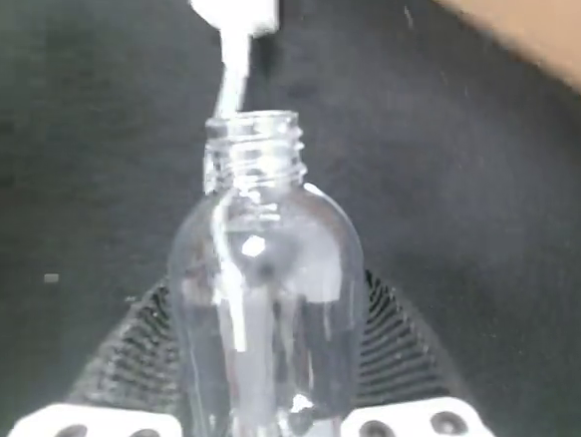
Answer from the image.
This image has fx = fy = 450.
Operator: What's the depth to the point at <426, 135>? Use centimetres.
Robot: 16.0
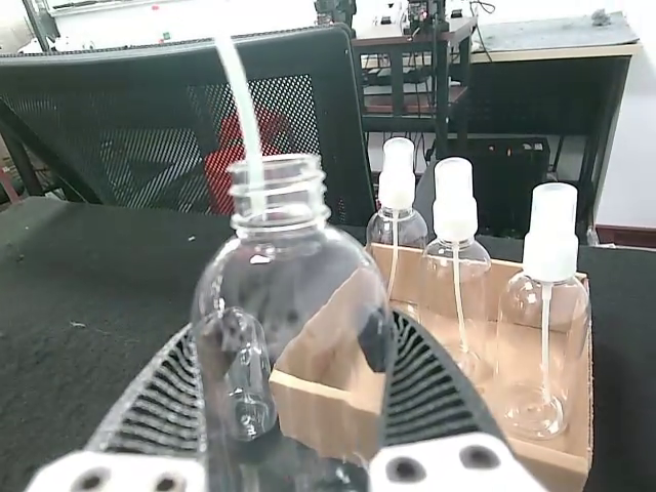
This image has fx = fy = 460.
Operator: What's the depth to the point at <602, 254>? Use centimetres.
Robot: 37.9
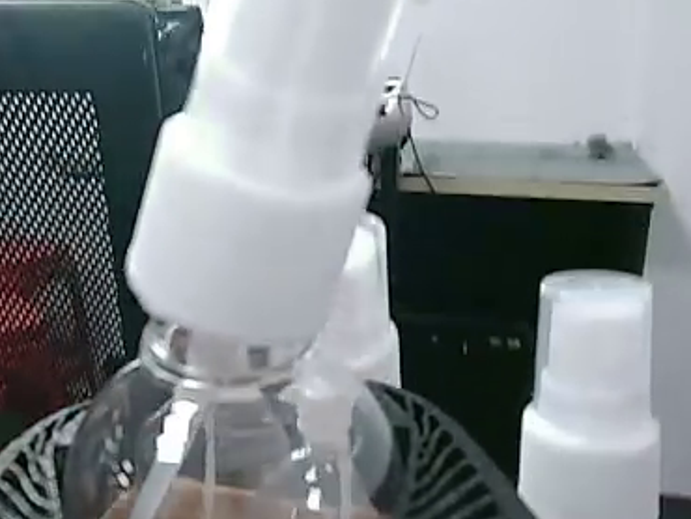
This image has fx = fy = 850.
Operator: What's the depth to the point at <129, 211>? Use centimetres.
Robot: 39.2
